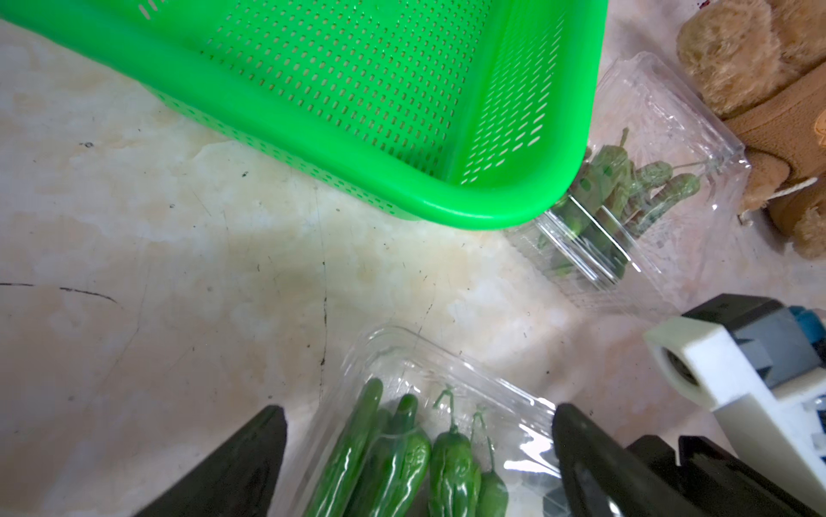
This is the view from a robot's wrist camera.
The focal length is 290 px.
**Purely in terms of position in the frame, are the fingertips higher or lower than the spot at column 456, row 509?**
higher

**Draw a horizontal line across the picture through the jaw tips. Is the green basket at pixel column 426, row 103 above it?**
yes

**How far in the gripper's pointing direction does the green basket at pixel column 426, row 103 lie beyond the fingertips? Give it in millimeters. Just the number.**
189

